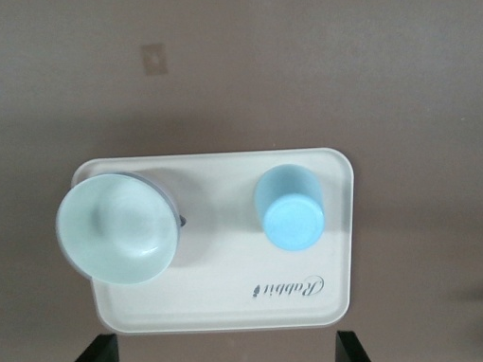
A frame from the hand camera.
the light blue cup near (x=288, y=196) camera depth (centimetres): 33
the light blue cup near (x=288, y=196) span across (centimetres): 6
